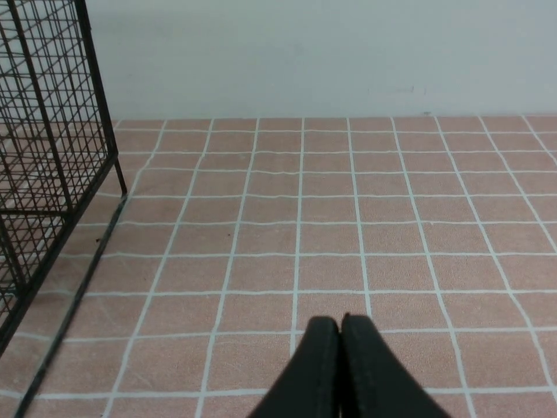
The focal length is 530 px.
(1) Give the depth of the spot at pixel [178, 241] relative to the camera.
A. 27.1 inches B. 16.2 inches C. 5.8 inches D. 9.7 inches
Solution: B
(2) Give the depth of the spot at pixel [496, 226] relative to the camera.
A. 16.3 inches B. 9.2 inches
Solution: A
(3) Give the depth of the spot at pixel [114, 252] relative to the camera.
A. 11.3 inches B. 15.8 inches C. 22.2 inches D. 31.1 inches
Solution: B
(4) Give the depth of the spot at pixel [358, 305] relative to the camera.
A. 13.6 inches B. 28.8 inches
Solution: A
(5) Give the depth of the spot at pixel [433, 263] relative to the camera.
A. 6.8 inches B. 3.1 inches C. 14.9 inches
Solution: C
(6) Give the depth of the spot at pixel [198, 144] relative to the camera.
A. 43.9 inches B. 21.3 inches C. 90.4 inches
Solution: B
